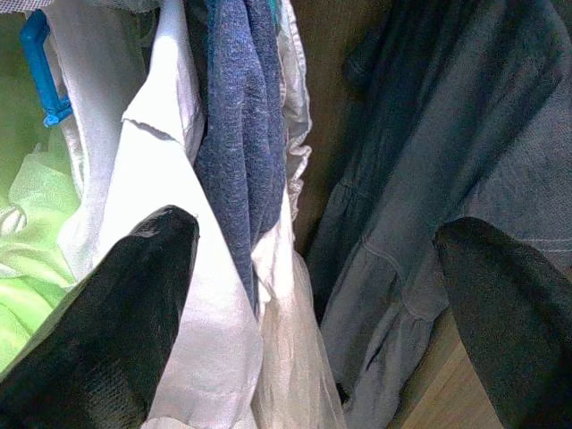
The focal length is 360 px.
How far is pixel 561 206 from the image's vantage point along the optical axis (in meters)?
0.207

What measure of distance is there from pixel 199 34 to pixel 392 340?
35.3 cm

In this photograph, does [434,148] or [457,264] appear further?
[434,148]

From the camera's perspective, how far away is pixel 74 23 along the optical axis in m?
0.168

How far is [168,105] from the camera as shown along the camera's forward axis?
13.7 centimetres

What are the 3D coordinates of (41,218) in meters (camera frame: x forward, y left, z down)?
(0.212, 0.142, 0.003)

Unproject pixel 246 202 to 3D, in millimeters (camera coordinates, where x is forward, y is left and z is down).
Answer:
(174, 18, -5)

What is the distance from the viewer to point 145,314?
0.224ft

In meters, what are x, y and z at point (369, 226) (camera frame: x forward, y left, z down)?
(0.392, -0.092, 0.015)

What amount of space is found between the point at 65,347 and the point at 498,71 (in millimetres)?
282

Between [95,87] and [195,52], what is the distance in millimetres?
66

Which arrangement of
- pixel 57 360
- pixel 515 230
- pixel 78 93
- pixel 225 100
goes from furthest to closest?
pixel 515 230, pixel 78 93, pixel 225 100, pixel 57 360

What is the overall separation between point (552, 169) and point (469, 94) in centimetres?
9.3

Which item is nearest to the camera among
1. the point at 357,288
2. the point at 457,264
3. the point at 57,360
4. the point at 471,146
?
the point at 57,360

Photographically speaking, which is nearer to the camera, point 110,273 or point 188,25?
point 110,273

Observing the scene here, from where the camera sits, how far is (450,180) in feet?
0.972

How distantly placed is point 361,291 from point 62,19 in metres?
0.370

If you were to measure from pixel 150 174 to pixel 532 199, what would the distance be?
0.211m

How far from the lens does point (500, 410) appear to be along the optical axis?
0.248 feet

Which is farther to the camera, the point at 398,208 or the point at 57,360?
the point at 398,208

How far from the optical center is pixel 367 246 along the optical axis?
393 millimetres

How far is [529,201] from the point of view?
21.5cm

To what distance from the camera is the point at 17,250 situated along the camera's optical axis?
210 mm
